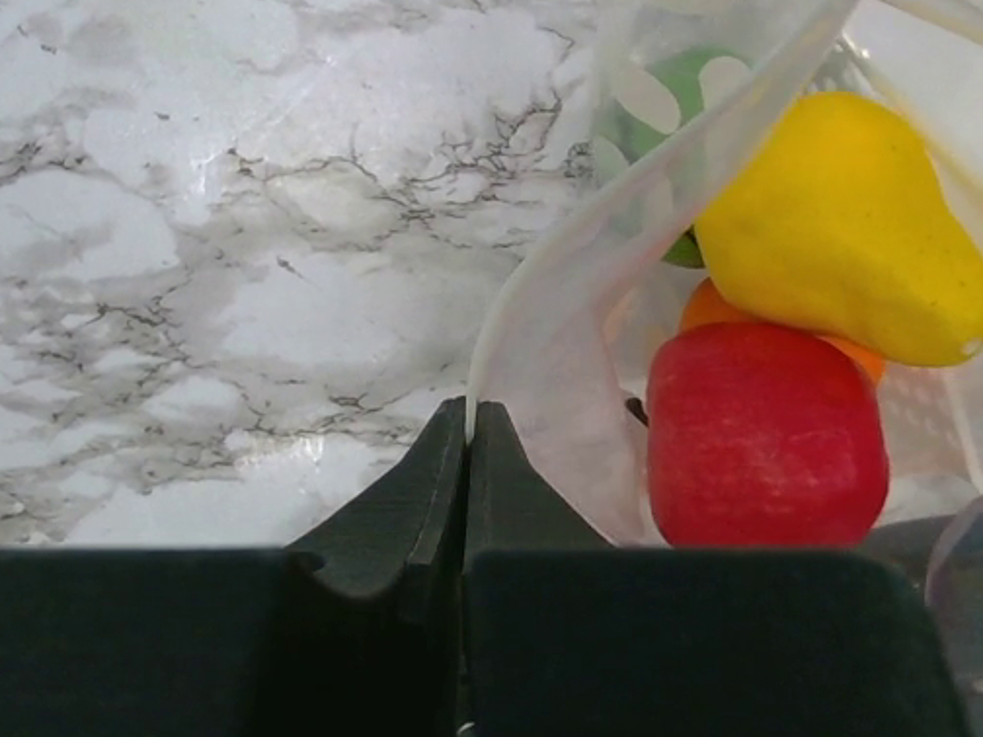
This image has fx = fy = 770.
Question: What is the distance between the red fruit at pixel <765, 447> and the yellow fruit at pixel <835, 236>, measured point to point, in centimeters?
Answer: My estimate is 5.9 cm.

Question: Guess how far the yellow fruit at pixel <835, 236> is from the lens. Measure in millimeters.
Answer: 201 mm from the camera.

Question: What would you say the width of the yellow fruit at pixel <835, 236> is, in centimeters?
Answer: Somewhere near 7.7 cm.

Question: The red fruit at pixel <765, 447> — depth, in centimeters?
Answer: 20.1 cm or so.

